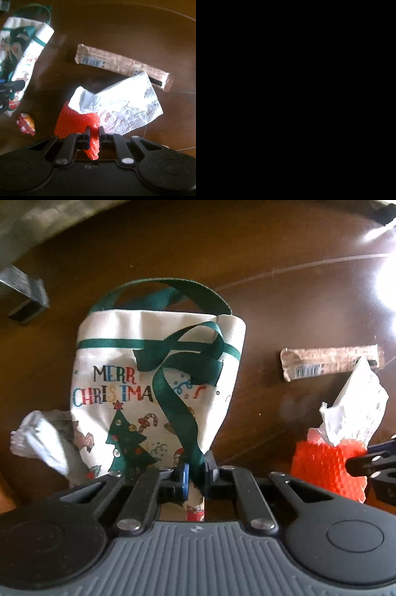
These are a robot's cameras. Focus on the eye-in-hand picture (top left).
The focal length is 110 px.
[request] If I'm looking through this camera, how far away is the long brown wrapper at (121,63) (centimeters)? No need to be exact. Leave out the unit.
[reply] 16
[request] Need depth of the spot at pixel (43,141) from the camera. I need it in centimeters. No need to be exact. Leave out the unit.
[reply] 8
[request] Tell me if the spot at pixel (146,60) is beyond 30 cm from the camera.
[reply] nope
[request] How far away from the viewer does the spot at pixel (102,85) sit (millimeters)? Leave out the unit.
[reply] 181
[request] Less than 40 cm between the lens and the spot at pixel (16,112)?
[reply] yep
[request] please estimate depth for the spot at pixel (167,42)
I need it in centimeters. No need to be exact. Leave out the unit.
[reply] 14
